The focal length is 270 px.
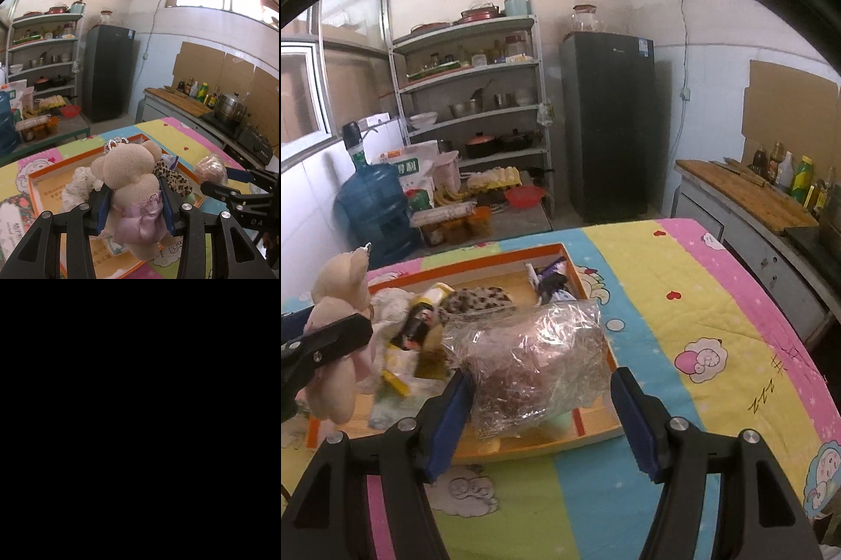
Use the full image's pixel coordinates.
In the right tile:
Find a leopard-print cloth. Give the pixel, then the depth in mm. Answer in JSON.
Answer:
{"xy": [478, 297], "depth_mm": 201}

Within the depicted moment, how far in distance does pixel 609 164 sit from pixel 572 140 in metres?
0.346

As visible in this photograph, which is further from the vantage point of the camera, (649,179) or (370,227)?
(649,179)

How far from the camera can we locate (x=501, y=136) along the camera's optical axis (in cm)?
185.0

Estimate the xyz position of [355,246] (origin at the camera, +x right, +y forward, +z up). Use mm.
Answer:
(-830, 831, 158)

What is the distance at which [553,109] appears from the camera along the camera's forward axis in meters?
1.615

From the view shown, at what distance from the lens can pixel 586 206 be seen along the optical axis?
1.948 m

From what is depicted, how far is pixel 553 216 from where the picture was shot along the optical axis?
6.946 feet

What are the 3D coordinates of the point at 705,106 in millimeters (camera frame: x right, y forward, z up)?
(933, 1230, 1123)

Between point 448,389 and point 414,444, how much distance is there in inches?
1.19

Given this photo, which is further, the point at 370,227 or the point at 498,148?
the point at 498,148

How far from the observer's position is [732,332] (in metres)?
0.248

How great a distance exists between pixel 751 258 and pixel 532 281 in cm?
79.1

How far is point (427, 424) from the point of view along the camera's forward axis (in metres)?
0.069

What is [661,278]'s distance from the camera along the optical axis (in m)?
0.320

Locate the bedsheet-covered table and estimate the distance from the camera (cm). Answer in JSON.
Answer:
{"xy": [699, 302], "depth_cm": 28.5}

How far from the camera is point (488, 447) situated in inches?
6.83

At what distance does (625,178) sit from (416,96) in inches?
69.53

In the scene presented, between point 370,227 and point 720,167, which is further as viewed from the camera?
point 720,167

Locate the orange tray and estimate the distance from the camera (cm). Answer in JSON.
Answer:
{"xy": [593, 435], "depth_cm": 15.7}
